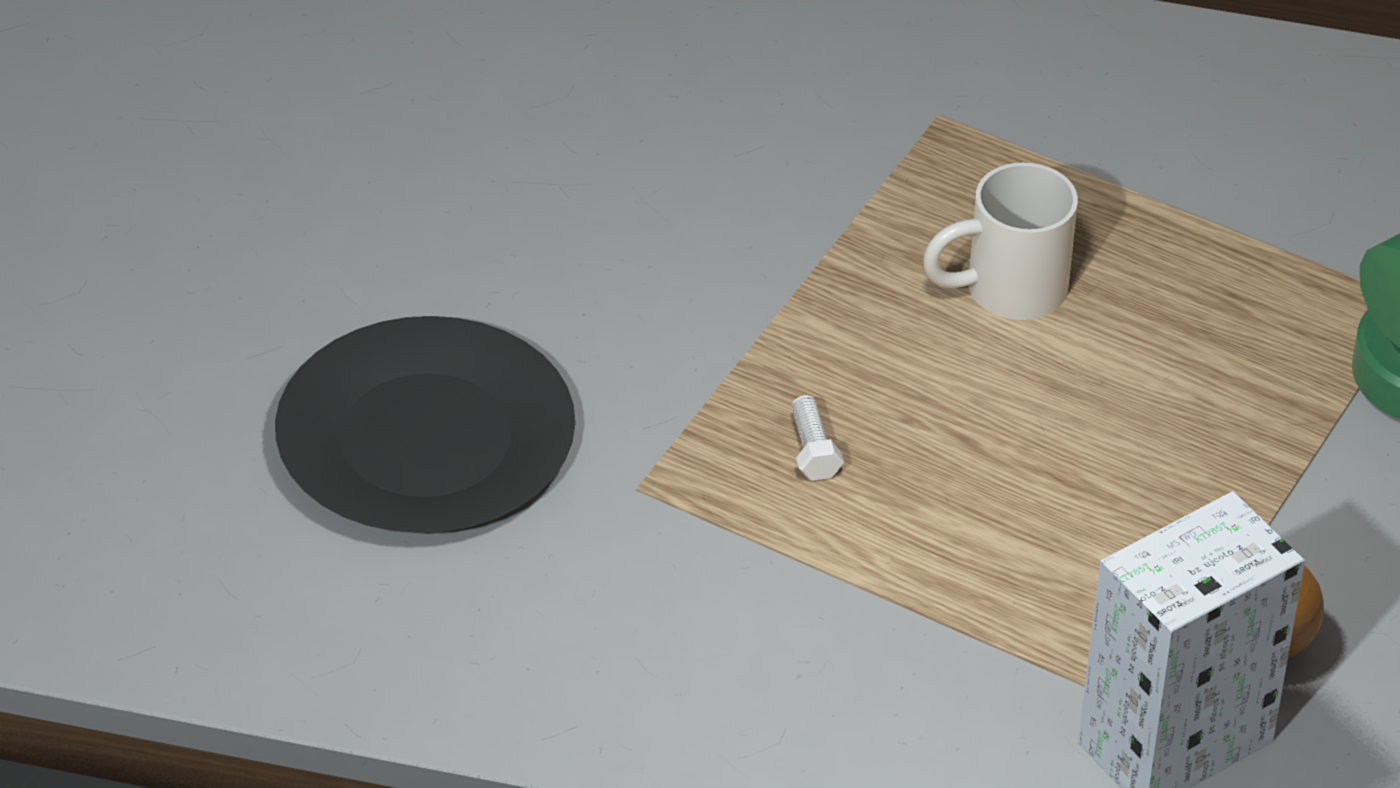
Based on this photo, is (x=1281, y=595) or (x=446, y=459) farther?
(x=446, y=459)

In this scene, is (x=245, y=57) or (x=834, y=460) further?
(x=245, y=57)

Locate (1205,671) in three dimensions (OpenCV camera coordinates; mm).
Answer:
(288, 158, 2424)

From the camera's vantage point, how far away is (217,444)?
105.62 inches

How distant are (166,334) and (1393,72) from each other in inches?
34.14

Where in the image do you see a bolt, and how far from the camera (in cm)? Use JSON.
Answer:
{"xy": [814, 442], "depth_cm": 265.5}

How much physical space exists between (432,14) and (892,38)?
1.054 feet

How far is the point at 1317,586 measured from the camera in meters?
2.548

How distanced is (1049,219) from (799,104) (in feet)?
0.738

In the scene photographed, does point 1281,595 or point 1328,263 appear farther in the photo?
point 1328,263

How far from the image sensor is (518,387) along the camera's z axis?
106.60 inches

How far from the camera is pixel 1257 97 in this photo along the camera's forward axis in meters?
2.926

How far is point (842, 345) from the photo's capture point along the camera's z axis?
9.020 feet

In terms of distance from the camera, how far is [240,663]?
2.558 meters

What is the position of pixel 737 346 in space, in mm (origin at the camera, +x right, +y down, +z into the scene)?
(24, -31, 2750)

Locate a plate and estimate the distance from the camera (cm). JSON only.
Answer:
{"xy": [425, 424], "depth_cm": 269.2}

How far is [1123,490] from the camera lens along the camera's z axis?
2.664 meters

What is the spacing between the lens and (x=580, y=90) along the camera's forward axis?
2920mm

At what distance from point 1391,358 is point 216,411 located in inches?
29.38
